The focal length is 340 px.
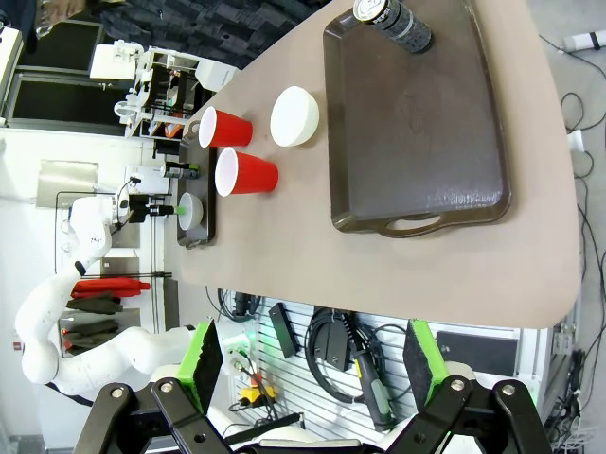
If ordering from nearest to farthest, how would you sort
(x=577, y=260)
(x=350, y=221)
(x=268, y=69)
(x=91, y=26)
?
(x=577, y=260)
(x=350, y=221)
(x=268, y=69)
(x=91, y=26)

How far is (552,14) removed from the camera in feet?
2.836

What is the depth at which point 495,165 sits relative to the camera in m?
0.357

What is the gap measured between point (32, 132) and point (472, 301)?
424.9cm

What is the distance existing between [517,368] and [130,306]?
13.745ft

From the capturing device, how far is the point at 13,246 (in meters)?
2.782

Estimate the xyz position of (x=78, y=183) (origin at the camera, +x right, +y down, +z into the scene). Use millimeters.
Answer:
(-2549, -567, 3274)

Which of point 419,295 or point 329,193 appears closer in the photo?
point 419,295

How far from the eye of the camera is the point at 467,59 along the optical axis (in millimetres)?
375

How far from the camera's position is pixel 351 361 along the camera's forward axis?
730 millimetres

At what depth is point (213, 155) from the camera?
0.944 meters

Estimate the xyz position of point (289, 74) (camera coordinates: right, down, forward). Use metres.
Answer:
(-0.031, -0.345, 0.687)

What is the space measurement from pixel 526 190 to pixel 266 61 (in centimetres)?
66.3

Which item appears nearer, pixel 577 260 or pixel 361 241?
pixel 577 260

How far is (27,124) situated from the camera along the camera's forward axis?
279.8 cm

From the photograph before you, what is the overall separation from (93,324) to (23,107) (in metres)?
2.659

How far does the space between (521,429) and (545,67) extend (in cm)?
39.9

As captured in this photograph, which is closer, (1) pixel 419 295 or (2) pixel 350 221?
(1) pixel 419 295

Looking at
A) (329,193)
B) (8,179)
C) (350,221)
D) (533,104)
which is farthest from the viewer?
(8,179)

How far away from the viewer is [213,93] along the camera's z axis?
2945mm

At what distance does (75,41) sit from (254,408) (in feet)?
14.303

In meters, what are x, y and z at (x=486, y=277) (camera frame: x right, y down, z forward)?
(0.219, 0.052, 0.371)

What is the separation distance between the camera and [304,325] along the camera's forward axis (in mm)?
869
